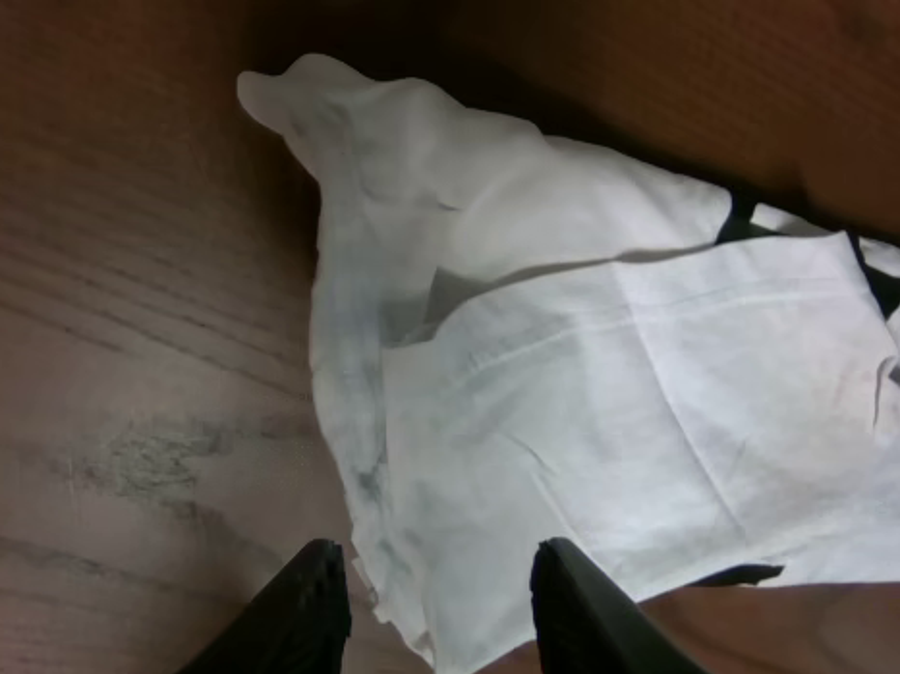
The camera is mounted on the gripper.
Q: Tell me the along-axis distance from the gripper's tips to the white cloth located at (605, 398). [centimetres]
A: 10.8 centimeters
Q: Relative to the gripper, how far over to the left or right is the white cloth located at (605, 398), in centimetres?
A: right 5.5 centimeters
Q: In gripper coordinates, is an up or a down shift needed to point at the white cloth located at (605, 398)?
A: down
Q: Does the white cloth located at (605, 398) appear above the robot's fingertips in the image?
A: yes
